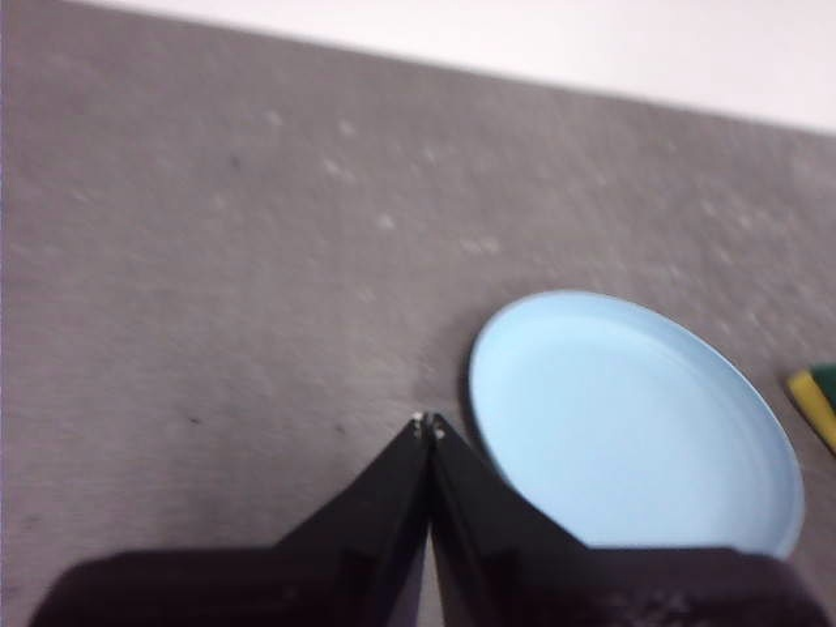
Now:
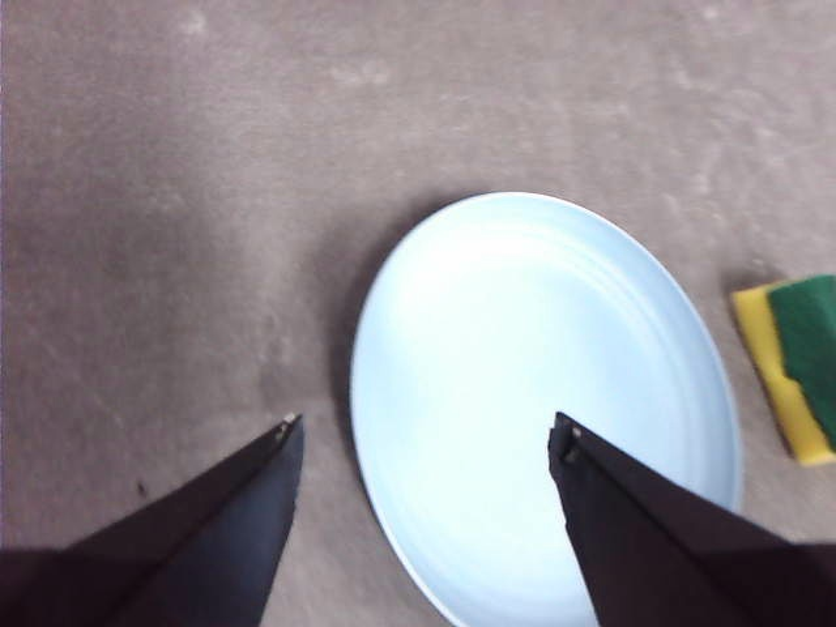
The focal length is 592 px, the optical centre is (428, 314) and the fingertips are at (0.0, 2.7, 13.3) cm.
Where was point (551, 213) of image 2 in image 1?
[605, 307]
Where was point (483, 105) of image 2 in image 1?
[564, 263]
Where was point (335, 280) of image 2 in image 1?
[462, 341]
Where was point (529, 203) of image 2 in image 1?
[590, 300]
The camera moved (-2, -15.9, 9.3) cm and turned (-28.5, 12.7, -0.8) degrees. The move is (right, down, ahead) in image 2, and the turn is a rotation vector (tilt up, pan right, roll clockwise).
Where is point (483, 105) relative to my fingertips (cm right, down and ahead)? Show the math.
Same point in image 1: (564, 263)
Lens distortion: small
Without the rotation = (564, 263) rotated by (28.5, -12.7, 0.8) degrees = (443, -70)
Parallax in y = -70 − 105 = -175 px
Pixels from centre = -70 − 314 = -384 px
Depth = (focal length × move down − pixels from centre × move ahead) / parallax = (592 × (-15.9) − (-384) × 9.3) / (-175) = (-9412.8 − (-3571.2)) / (-175) = -5841.6 / (-175) = 33.4 cm
Right of the camera = (x − centre x) × depth / focal length = (483 − 428) × 33.4 / 592 = 3.1 cm
Down from the camera = (y − centre y) × depth / focal length = (105 − 314) × 33.4 / 592 = -11.8 cm
From the fingertips = (right, down, depth) − fingertips = (3.1, -11.8, 33.4) − (0.0, 2.7, 13.3) = (3.1, -14.5, 20.1) cm
Would the fingertips close on that exact spot? no
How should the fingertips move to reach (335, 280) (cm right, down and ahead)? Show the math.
Same point in image 1: (462, 341)
Lens distortion: small
Without the rotation = (462, 341) rotated by (28.5, -12.7, 0.8) degrees = (325, 23)
Parallax in y = 23 − 280 = -257 px
Pixels from centre = 23 − 314 = -291 px
Depth = (focal length × move down − pixels from centre × move ahead) / parallax = (592 × (-15.9) − (-291) × 9.3) / (-257) = (-9412.8 − (-2706.3)) / (-257) = -6706.5 / (-257) = 26.1 cm
Right of the camera = (x − centre x) × depth / focal length = (335 − 428) × 26.1 / 592 = -4.1 cm
Down from the camera = (y − centre y) × depth / focal length = (280 − 314) × 26.1 / 592 = -1.5 cm
From the fingertips = (right, down, depth) − fingertips = (-4.1, -1.5, 26.1) − (0.0, 2.7, 13.3) = (-4.1, -4.2, 12.8) cm
Would the fingertips close on that exact spot? no
